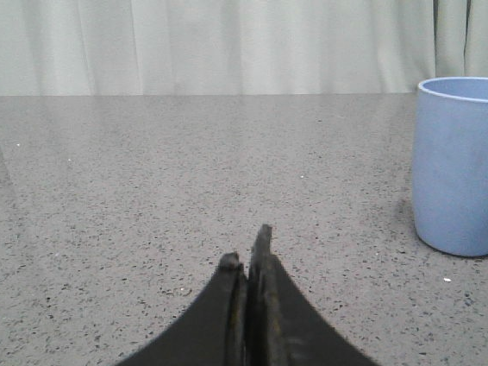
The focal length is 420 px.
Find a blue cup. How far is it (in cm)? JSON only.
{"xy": [471, 164], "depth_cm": 24.6}
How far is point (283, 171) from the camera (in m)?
0.427
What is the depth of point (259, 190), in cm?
38.4
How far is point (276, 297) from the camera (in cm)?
9.1
